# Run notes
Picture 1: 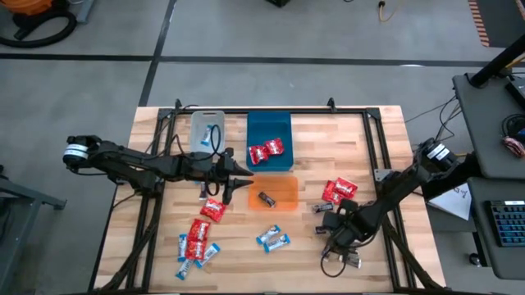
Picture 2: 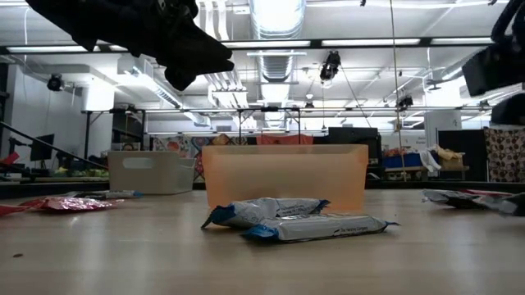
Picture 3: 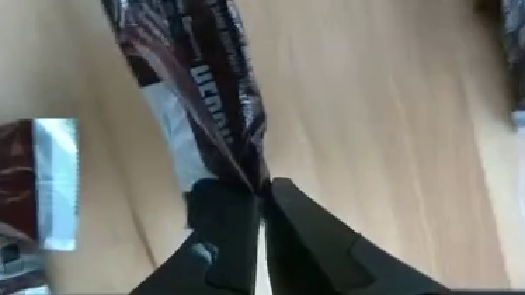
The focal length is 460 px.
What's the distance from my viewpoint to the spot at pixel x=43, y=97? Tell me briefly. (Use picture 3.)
11.2 centimeters or so.

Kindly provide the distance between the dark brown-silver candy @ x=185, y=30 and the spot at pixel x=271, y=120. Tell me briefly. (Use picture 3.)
3.8 centimeters or so.

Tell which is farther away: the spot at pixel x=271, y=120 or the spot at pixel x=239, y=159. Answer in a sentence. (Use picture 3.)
I think the spot at pixel x=271, y=120.

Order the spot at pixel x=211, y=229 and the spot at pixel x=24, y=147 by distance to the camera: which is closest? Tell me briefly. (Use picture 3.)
Going with the spot at pixel x=211, y=229.

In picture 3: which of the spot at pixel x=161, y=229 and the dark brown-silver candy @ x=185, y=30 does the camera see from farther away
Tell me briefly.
Farther: the spot at pixel x=161, y=229

